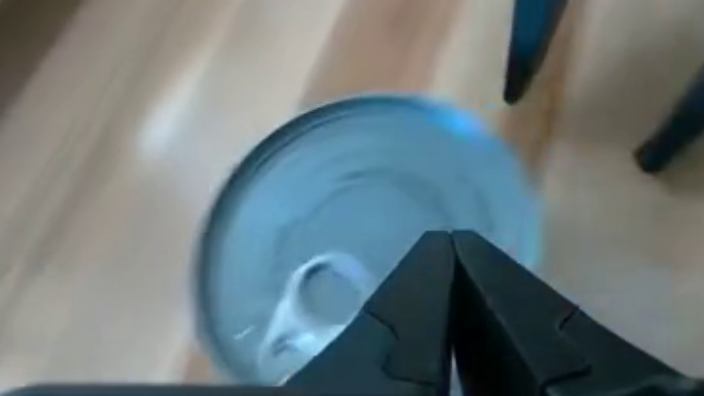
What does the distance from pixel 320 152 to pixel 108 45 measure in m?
0.127

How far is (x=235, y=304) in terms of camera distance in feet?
0.591

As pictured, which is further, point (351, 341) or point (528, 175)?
point (528, 175)

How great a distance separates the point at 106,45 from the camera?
261 mm

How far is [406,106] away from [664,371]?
13.0cm

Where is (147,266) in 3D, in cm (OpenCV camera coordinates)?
(-6.5, 2.2, 20.7)

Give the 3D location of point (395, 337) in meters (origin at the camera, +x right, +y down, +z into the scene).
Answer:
(0.005, 0.015, 0.068)

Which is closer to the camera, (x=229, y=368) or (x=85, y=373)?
(x=229, y=368)

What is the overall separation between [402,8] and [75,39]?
142 millimetres

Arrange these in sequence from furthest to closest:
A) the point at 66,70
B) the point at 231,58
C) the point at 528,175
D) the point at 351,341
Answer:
the point at 66,70 > the point at 231,58 > the point at 528,175 > the point at 351,341

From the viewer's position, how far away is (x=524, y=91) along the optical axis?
189 mm

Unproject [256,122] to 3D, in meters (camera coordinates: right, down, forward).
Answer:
(-0.033, -0.027, 0.221)

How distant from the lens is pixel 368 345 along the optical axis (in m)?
0.066

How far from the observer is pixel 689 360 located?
0.150 meters

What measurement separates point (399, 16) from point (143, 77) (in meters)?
0.103

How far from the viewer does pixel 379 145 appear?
182 millimetres

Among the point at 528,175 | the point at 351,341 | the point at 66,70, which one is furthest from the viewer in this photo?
the point at 66,70

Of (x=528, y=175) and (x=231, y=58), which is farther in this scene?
(x=231, y=58)

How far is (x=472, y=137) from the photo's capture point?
0.173 m

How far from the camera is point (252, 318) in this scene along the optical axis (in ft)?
0.581

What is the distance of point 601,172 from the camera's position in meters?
0.177

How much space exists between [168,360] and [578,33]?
16.4 cm

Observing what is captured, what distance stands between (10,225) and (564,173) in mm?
192
